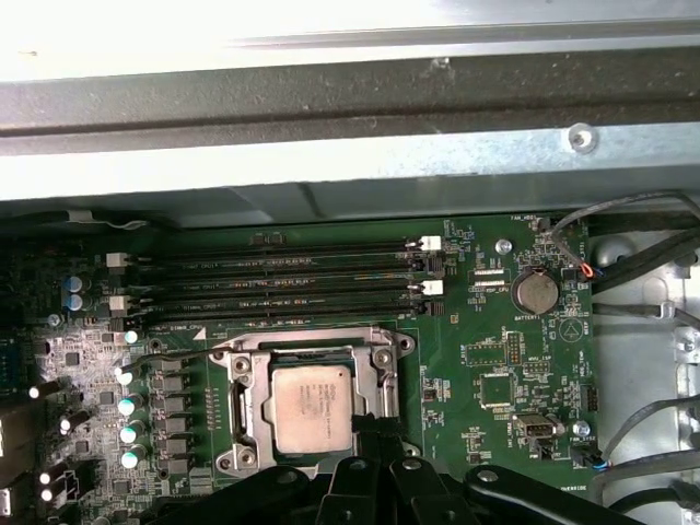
1. Please identify which of the surface at 423,28 and the surface at 185,357 is nearest the camera.
The surface at 185,357
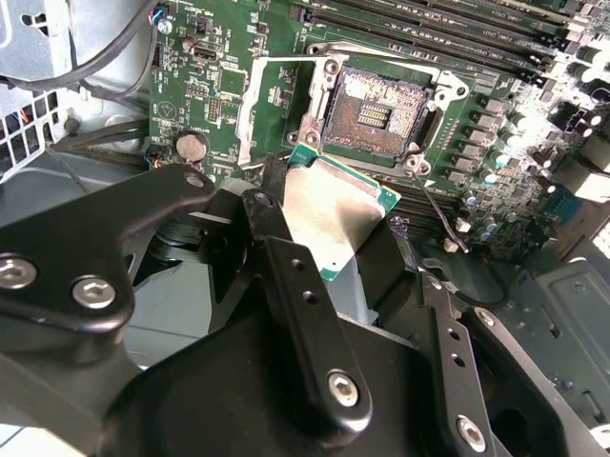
2. Please identify which of the surface at 480,334 and the surface at 558,164 is nearest the camera.
The surface at 480,334
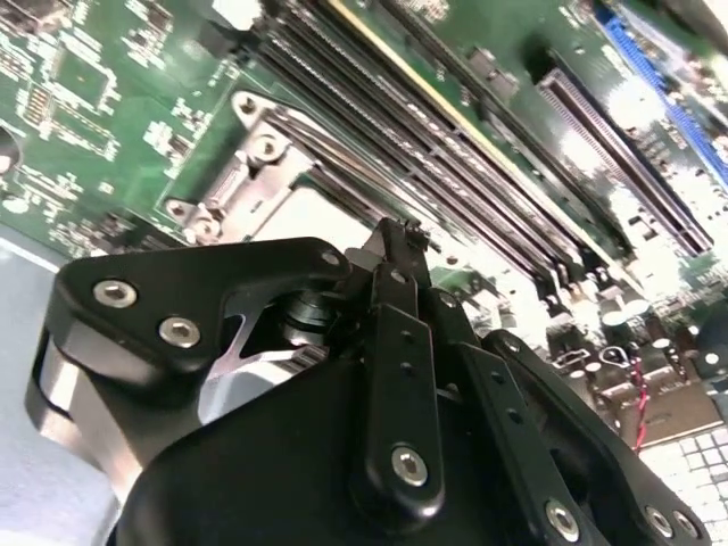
3. Please identify which of the surface at 99,382 and the surface at 350,217 is nearest the camera.
The surface at 99,382
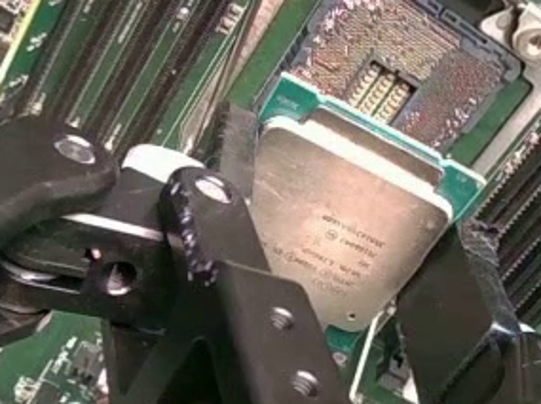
4. Please identify which of the surface at 314,14 and the surface at 300,241 is nearest the camera.
The surface at 300,241
